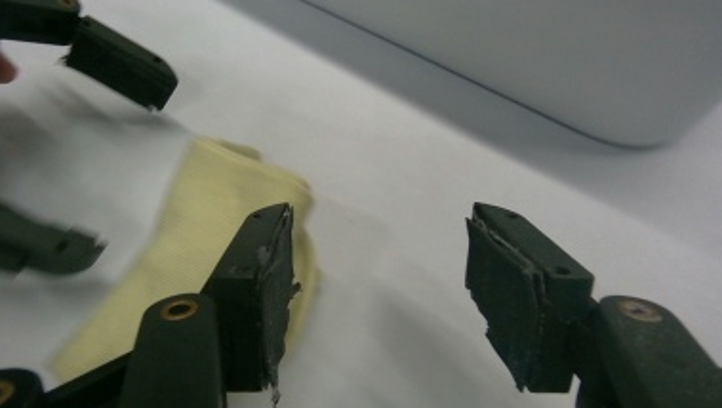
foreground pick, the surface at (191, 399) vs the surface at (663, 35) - the surface at (191, 399)
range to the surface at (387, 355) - 13 cm
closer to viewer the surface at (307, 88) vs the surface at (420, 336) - the surface at (420, 336)
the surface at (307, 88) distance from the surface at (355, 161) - 5 cm
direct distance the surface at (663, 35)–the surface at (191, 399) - 16 cm
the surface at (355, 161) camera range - 18 cm
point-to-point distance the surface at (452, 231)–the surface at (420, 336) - 4 cm
